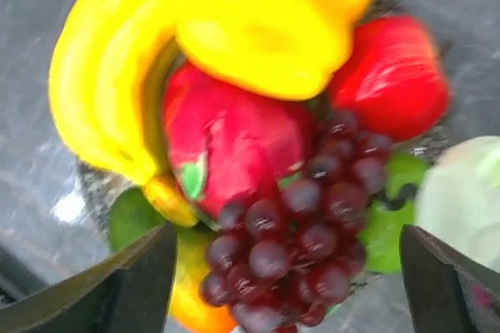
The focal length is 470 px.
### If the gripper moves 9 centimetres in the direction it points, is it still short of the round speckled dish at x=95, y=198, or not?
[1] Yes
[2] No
[1]

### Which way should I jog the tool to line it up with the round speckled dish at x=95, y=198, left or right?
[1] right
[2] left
[2]

